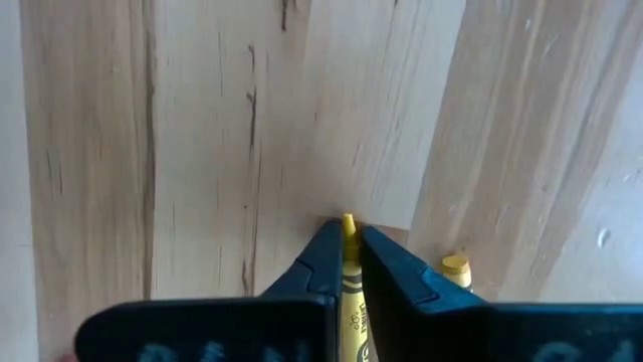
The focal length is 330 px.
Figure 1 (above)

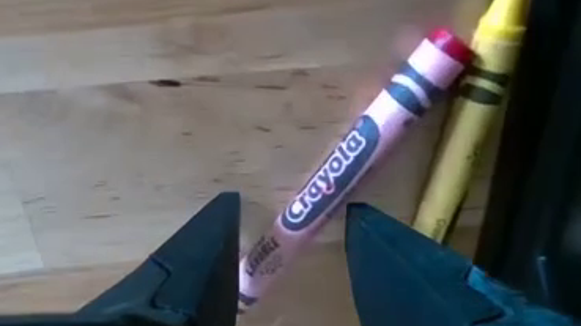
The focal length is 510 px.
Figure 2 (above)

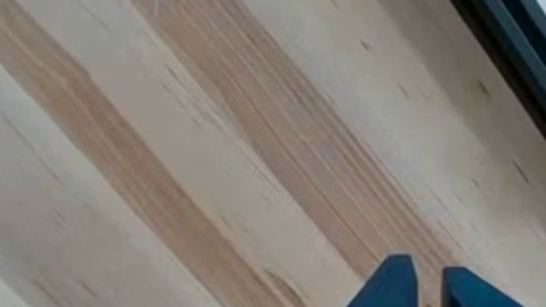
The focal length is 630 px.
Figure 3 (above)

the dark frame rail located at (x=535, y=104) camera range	24.5 centimetres
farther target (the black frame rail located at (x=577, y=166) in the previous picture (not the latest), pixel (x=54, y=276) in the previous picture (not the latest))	pixel (x=54, y=276) in the previous picture (not the latest)
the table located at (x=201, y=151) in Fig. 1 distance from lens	9.8 centimetres
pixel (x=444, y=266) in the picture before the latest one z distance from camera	7.8 centimetres
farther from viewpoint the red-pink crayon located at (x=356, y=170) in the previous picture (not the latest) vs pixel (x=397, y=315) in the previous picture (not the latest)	the red-pink crayon located at (x=356, y=170) in the previous picture (not the latest)
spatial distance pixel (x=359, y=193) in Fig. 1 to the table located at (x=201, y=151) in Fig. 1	4.9 centimetres
